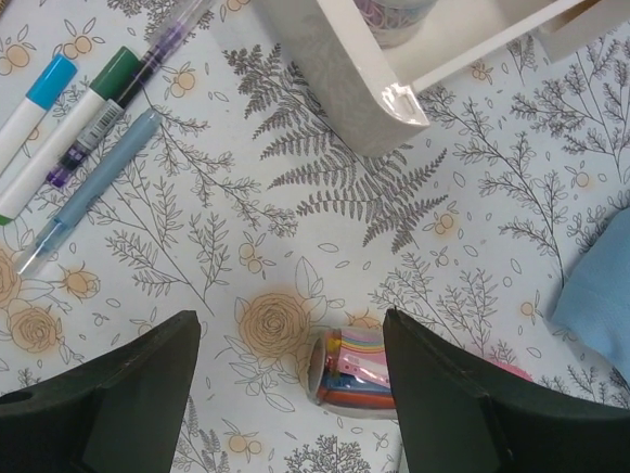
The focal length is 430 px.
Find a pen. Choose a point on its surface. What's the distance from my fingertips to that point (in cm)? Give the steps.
Where the fingertips would meet: pixel (290, 320), depth ~ 14.9 cm
Pen: pixel (56, 232), depth ~ 23.8 cm
Forward = object depth - fingertip depth = 23.8 - 14.9 = 8.9 cm
Right of the fingertips ~ -13.2 cm
Down from the fingertips ~ -3.7 cm
Distance = sqrt(forward**2 + right**2 + down**2) = sqrt(8.9**2 + (-13.2)**2 + (-3.7)**2) = 16.3 cm
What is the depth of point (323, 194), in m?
0.26
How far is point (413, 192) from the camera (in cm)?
26.1
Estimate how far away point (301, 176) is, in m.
0.26
